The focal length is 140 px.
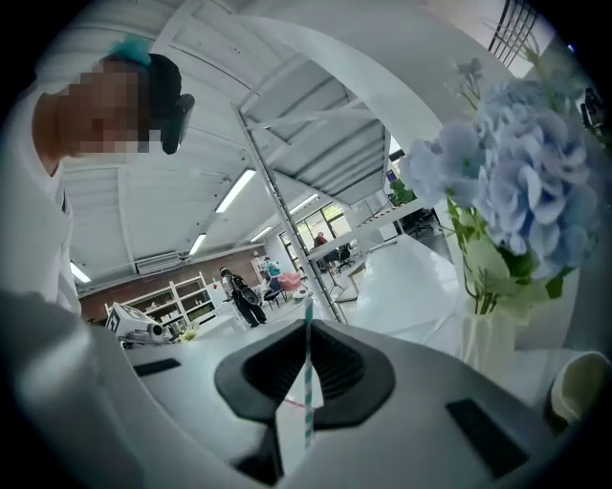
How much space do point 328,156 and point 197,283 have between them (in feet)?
17.00

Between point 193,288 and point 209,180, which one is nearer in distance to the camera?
point 209,180

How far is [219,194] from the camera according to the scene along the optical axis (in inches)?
100.35

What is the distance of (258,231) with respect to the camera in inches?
182.63

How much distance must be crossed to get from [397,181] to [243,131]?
712 mm

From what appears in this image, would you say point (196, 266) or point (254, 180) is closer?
point (254, 180)

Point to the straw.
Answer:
(308,383)

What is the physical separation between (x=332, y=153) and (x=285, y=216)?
1.512 feet

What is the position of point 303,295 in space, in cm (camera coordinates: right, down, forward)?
(-9.8, 122.7, 350.4)

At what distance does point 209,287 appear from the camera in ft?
13.02

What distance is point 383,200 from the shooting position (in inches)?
153.63

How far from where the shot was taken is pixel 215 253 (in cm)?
433.7

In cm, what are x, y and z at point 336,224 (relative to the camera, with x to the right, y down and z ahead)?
(89.2, -68.0, 441.9)

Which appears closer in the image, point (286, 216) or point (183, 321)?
point (286, 216)

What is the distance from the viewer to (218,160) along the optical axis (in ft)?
5.99

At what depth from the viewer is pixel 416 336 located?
40.0 centimetres

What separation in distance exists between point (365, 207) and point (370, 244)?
1.19 meters

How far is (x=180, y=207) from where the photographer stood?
2199mm

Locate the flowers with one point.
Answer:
(521,186)
